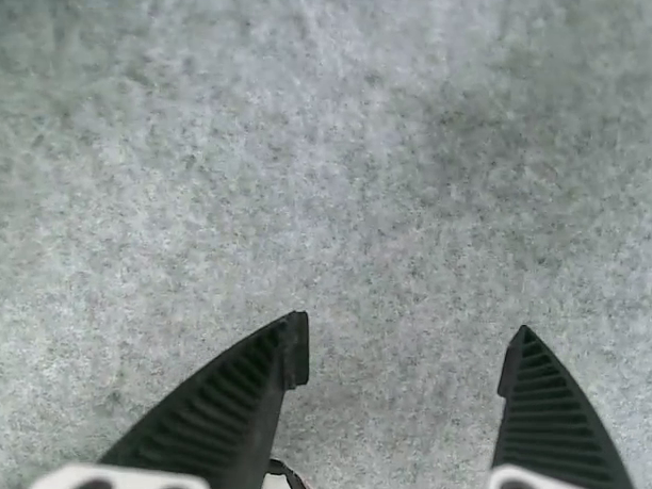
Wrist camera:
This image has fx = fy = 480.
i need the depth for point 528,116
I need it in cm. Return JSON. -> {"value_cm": 19.2}
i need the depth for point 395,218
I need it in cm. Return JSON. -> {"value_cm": 20.3}
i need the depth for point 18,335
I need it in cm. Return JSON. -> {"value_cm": 21.7}
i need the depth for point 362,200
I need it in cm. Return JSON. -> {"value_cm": 20.1}
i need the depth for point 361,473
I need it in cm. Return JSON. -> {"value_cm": 24.1}
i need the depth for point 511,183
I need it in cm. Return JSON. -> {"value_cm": 20.0}
